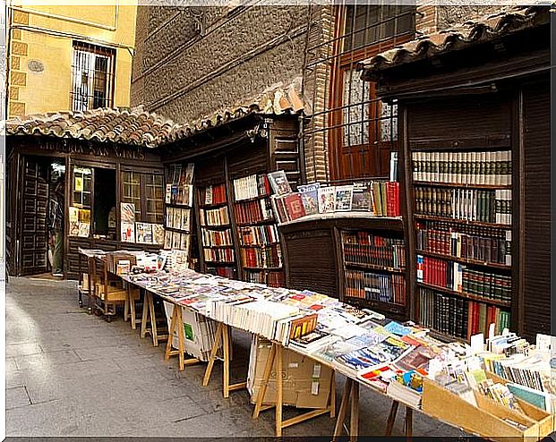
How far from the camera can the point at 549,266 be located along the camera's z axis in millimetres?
3738

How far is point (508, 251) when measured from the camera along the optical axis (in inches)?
160

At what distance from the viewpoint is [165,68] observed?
11312 millimetres

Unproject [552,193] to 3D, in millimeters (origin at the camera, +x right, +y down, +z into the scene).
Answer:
(1893, -188, 3711)

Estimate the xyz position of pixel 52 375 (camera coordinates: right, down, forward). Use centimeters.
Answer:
(-183, 125, 438)

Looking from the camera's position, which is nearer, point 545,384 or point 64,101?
point 545,384

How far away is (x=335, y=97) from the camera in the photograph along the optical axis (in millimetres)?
6531

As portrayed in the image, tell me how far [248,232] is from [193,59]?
4237 mm

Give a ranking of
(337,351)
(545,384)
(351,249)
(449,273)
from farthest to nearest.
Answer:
(351,249), (449,273), (337,351), (545,384)

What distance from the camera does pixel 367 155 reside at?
6.07 metres

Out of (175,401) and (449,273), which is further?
(449,273)

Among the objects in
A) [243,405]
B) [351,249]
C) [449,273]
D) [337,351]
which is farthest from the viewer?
[351,249]

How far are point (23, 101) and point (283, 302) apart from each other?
34.1 feet

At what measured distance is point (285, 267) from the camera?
6527 millimetres

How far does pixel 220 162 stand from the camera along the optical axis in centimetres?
791

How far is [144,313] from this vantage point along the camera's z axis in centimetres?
561

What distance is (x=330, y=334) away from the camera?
3.07 metres

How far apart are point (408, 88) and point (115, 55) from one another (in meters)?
10.3

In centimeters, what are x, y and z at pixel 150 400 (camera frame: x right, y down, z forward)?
(-90, 127, 382)

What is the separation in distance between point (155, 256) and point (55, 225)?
16.1 ft

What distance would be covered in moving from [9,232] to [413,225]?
7992 millimetres

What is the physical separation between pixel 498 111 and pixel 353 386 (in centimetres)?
242

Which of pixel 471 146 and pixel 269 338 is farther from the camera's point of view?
pixel 471 146
